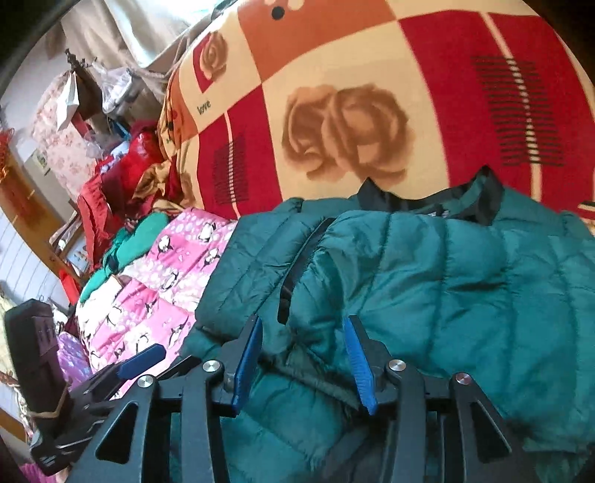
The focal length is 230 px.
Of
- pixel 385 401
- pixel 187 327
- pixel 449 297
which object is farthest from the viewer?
pixel 187 327

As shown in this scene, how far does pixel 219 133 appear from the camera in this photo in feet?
1.44

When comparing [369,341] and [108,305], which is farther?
[108,305]

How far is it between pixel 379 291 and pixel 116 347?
1.763ft

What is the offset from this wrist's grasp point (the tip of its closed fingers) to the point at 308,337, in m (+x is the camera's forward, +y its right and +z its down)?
(0.004, 0.004, 0.008)

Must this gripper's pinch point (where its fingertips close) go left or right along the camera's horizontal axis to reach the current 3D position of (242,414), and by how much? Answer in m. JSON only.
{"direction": "left", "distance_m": 0.048}

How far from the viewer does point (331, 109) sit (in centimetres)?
26.4

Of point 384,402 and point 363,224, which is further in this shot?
point 363,224

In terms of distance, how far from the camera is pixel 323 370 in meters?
0.14

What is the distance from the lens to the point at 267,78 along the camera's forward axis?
298mm

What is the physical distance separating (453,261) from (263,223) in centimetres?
21.6

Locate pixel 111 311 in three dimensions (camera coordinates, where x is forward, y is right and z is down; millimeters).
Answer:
(394, -441, 113)

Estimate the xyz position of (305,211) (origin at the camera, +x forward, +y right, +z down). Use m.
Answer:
(0.303, 0.008, -0.070)

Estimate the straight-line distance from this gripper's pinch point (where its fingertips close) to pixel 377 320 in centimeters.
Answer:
4.7

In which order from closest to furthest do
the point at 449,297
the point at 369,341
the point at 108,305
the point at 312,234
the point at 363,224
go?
1. the point at 369,341
2. the point at 449,297
3. the point at 363,224
4. the point at 312,234
5. the point at 108,305

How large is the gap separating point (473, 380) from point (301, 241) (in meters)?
0.20

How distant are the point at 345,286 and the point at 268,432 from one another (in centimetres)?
12.5

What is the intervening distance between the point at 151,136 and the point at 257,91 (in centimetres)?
48.8

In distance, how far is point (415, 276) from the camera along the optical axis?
134 mm

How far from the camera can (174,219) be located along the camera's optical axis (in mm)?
532

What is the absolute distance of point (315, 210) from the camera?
0.975 ft

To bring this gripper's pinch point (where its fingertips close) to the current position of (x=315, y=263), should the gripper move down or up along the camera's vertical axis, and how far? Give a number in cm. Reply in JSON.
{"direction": "up", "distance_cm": 3.6}

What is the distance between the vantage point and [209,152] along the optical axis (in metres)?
0.48

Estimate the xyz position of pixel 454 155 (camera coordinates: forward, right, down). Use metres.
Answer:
(0.198, 0.177, -0.124)

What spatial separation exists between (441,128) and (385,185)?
107 millimetres

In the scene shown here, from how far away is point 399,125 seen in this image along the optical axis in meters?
0.22

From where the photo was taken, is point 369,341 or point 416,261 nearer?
point 369,341
